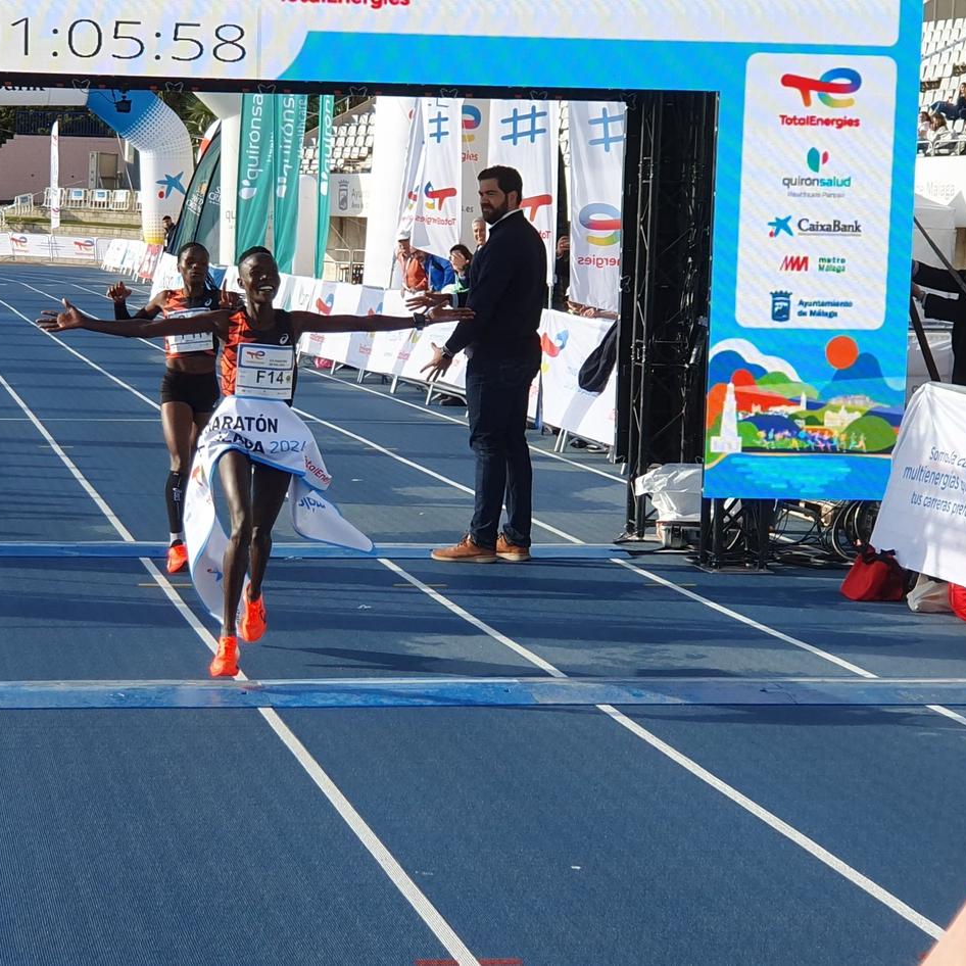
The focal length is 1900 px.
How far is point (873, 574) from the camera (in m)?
10.016
